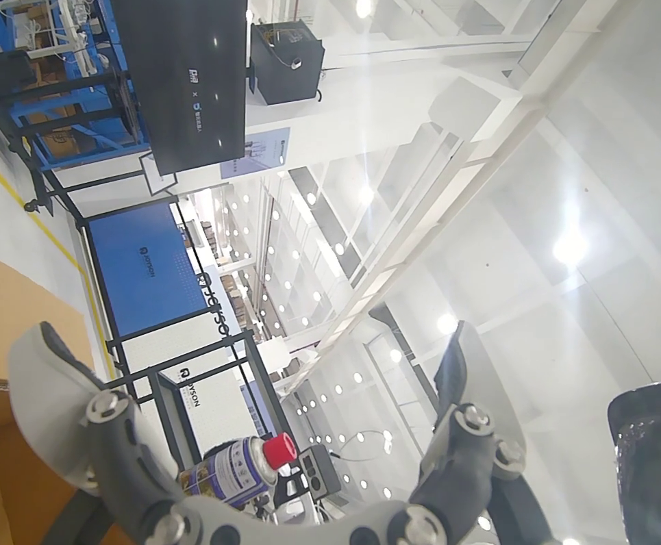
Query: Which of the point at (x=615, y=283) and the point at (x=420, y=258) is at the greater distance from the camera?
Result: point at (x=420, y=258)
Query: How far is the point at (x=615, y=283) located from the point at (x=647, y=161) in m? Digits only.
Result: 1.40
Query: Please tell me the depth of the point at (x=540, y=164) as seen from the camera. Answer in m. Digits only.
Result: 4.69
Query: Would you say the point at (x=574, y=218) is behind the point at (x=647, y=161), depth-wise, from the camera's view?
Result: Yes.
Query: Need depth of the point at (x=435, y=208) from the camera. Answer in m. Digits only.
Result: 5.12
Query: Is distance camera to the point at (x=338, y=22) smaller than 7 meters?
Result: Yes.
